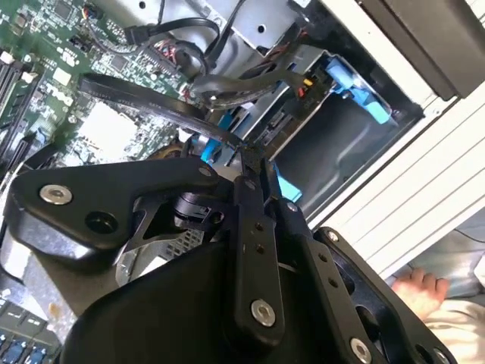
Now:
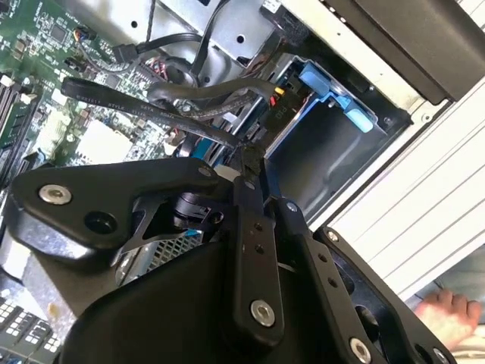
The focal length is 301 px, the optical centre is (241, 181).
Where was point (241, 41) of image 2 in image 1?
[261, 31]
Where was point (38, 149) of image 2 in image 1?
[37, 130]
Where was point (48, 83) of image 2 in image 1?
[50, 61]
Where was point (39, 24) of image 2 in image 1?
[43, 0]
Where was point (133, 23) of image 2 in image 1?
[141, 3]
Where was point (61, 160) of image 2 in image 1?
[61, 142]
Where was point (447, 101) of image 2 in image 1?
[456, 97]
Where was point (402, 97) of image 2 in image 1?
[417, 93]
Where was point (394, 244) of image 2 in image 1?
[379, 227]
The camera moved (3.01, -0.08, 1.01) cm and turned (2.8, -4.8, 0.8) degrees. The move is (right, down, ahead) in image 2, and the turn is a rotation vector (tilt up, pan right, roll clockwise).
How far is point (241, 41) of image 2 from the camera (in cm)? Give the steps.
Match in image 1: (261, 31)
Lens distortion: small
Without the rotation = (261, 31) rotated by (-2.8, 4.8, -0.8) degrees = (284, 47)
Parallax in x = 284 - 241 = 43 px
Pixels from centre = 284 - 241 = 43 px
Depth = (focal length * move right - pixels from centre * move ahead) / parallax = (301 * 3.01 - 43 * 1.01) / 43 = (906.01 - 43.43) / 43 = 862.58 / 43 = 20.1 cm
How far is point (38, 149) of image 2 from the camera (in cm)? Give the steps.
Match in image 1: (37, 130)
Lens distortion: small
Without the rotation = (37, 130) rotated by (-2.8, 4.8, -0.8) degrees = (73, 150)
Parallax in x = 73 - 38 = 35 px
Pixels from centre = 73 - 241 = -168 px
Depth = (focal length * move right - pixels from centre * move ahead) / parallax = (301 * 3.01 - (-168) * 1.01) / 35 = (906.01 - (-169.68)) / 35 = 1075.69 / 35 = 30.7 cm
